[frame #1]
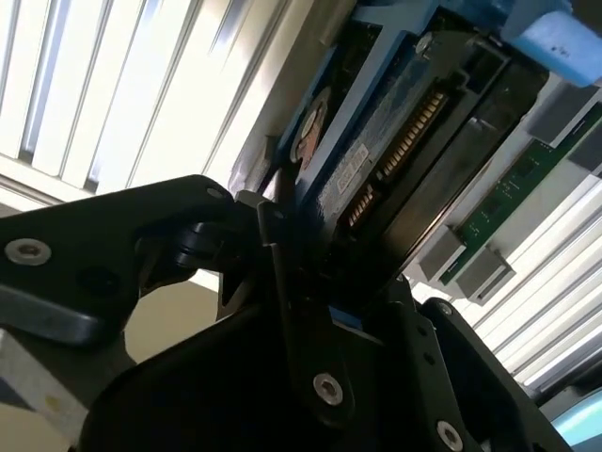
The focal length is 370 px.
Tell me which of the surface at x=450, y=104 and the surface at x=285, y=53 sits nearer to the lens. the surface at x=450, y=104
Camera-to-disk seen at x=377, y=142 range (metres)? 0.107 meters
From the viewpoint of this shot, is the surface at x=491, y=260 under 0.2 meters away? no
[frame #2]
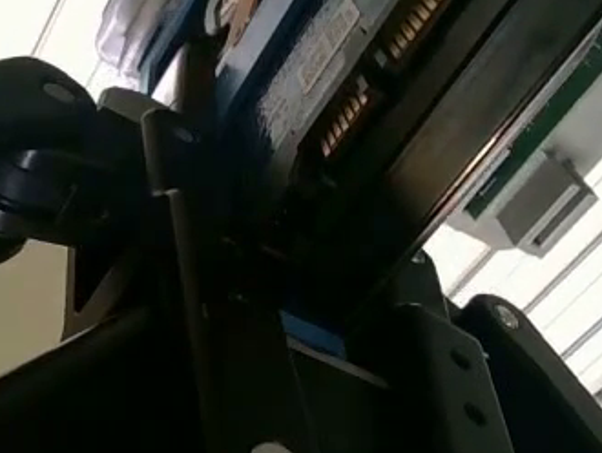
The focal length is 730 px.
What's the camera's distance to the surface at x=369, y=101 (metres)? 0.106 meters
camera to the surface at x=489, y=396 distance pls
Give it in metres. 0.098 meters
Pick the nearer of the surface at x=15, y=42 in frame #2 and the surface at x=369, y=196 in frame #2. the surface at x=369, y=196 in frame #2
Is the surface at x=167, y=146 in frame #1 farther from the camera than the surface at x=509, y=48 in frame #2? yes
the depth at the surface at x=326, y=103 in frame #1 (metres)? 0.155 meters
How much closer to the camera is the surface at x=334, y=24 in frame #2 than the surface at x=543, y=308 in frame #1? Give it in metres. 0.192 meters
